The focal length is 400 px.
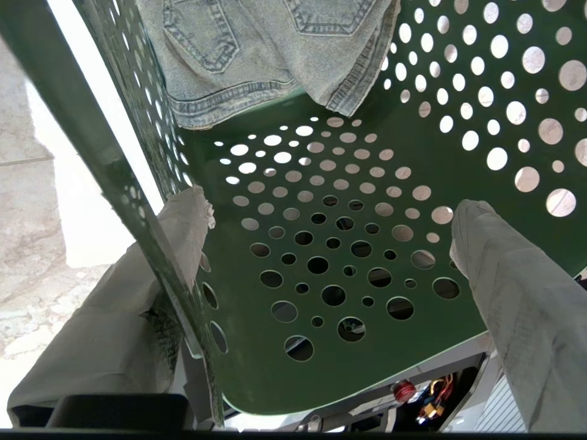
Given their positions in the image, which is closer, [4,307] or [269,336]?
[269,336]

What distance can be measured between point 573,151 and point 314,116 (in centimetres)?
24.2

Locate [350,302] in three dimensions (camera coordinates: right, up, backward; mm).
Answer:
(40, -58, -279)

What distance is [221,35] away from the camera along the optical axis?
32.9 centimetres

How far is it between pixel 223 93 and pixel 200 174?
8.0 cm

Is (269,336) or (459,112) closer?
(269,336)

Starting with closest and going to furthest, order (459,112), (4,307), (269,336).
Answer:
(269,336)
(459,112)
(4,307)

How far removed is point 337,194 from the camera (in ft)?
1.186

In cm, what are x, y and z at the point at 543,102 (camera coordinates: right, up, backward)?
(17.3, 8.2, -27.3)

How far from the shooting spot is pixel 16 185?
0.388 m

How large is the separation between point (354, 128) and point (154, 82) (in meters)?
0.205

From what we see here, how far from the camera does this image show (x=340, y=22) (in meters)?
0.348

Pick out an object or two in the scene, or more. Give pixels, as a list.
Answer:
- basket wall [90,140]

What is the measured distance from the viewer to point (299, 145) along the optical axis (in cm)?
40.6

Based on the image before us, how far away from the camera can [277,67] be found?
0.374 meters

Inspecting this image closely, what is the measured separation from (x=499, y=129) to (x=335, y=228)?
15.1 cm

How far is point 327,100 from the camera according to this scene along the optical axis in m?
0.411

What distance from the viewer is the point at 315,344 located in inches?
10.17
